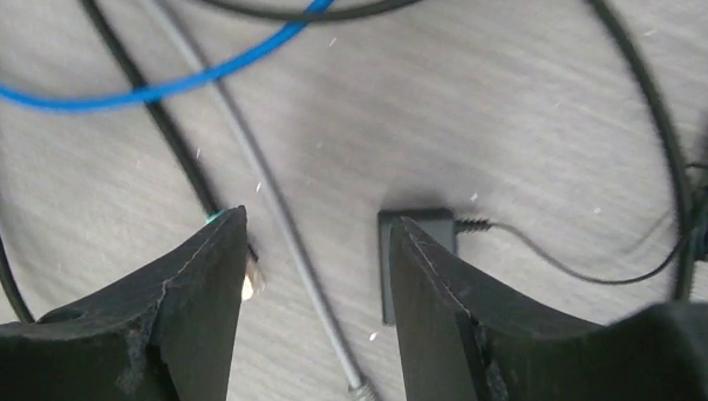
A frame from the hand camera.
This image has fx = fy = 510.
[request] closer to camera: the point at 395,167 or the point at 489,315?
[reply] The point at 489,315.
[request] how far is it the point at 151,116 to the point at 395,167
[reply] 122 millimetres.
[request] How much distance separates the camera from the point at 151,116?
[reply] 242 millimetres.
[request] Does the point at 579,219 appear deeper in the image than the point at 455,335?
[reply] Yep.
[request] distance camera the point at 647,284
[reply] 248 millimetres.
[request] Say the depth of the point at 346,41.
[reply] 234 millimetres.
